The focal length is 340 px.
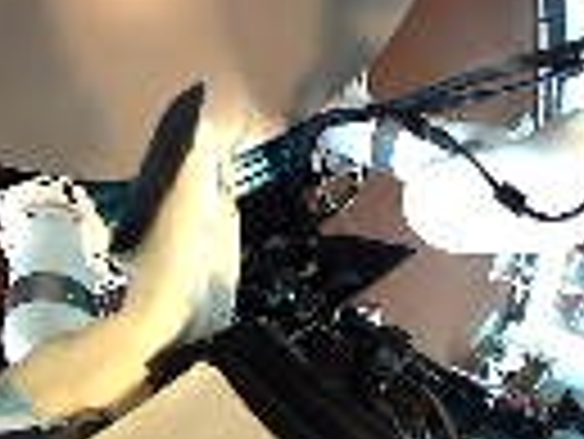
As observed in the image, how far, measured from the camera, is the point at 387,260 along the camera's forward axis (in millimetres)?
503

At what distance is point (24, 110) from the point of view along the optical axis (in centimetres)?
27.1

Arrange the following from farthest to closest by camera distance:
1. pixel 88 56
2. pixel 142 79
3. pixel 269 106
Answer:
1. pixel 269 106
2. pixel 142 79
3. pixel 88 56

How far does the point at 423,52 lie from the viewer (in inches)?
59.27

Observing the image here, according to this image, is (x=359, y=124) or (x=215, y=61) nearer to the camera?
(x=215, y=61)

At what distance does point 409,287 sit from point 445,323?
3.771 ft

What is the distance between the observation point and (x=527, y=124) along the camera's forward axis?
2.61 meters

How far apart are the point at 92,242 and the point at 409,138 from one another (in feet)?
1.36

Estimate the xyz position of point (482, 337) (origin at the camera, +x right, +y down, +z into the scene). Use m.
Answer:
(2.362, 1.783, 4.425)

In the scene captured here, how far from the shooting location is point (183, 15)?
29.2 cm

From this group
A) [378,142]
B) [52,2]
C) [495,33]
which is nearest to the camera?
[52,2]

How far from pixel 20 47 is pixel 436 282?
2841 mm

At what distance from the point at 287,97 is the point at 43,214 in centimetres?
32.8

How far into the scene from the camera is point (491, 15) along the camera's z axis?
1.72 meters

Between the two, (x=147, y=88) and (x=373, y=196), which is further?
(x=373, y=196)

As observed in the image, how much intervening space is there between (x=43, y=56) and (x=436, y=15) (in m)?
1.78

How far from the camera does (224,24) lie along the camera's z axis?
316 mm

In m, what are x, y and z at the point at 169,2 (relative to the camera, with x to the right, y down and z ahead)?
(-0.127, -0.196, 0.278)

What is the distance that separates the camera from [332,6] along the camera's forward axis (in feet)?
1.21

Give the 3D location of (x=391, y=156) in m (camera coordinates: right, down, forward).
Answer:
(0.125, -0.074, 0.426)

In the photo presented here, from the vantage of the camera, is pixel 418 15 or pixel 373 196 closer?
pixel 418 15

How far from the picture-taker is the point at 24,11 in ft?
0.73

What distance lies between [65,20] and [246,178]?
1.065ft
